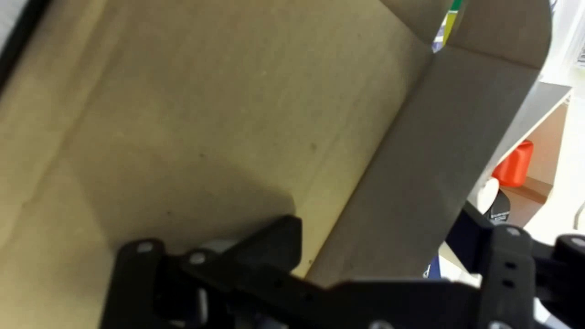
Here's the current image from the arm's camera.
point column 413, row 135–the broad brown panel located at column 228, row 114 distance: 0.09 meters
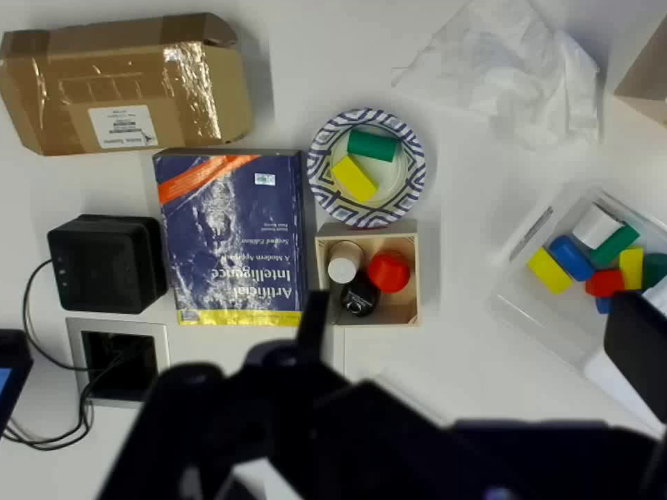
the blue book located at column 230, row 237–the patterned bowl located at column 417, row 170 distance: 0.26 meters
